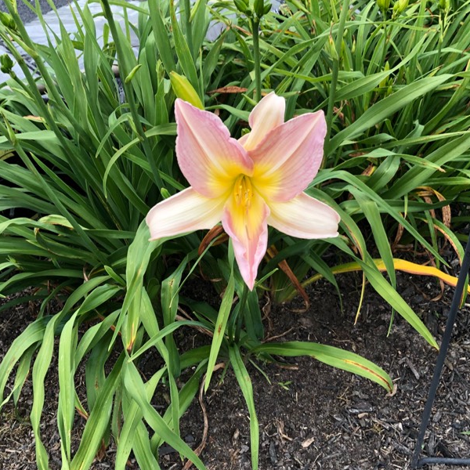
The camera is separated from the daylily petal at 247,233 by 65.9 centimeters.
